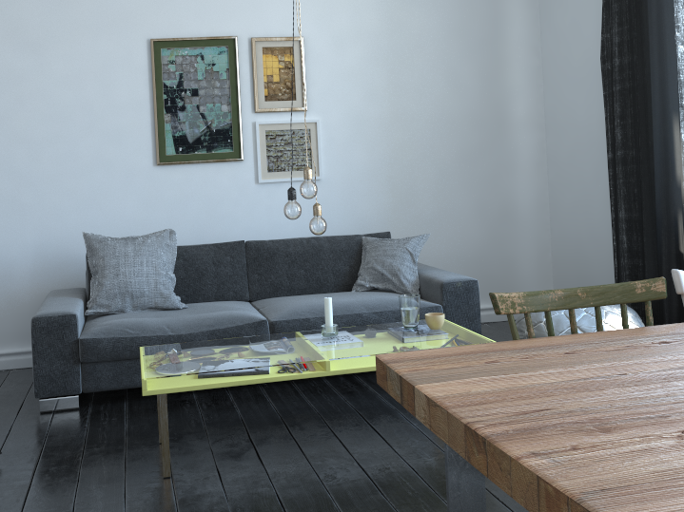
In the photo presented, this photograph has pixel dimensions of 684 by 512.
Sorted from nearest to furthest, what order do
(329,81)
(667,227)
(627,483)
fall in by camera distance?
(627,483)
(667,227)
(329,81)

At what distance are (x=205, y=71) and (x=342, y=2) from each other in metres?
1.04

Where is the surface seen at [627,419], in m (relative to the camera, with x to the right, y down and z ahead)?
(0.45, 0.25, 1.36)

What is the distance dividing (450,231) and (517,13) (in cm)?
163

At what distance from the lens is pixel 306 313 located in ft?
14.8

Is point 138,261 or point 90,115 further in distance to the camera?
point 90,115

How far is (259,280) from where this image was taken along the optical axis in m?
5.14

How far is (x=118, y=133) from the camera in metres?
5.26

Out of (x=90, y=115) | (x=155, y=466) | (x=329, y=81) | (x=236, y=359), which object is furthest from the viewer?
(x=236, y=359)

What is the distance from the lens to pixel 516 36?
587 centimetres

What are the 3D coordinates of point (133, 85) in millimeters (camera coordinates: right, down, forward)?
(-1332, -1092, 5252)

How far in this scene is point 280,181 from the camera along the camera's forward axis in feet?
18.2

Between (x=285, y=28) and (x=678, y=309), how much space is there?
2.96 metres

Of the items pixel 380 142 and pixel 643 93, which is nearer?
pixel 643 93

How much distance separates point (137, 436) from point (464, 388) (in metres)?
2.51

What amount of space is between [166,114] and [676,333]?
402cm

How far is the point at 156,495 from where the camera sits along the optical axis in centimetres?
308

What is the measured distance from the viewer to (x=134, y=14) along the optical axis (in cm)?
522

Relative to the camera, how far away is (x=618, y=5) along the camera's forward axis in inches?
185

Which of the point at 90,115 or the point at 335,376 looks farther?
the point at 90,115

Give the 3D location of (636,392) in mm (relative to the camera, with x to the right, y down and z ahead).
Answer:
(514, 236, 1503)

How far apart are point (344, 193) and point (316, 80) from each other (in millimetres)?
787

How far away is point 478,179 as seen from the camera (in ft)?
19.3
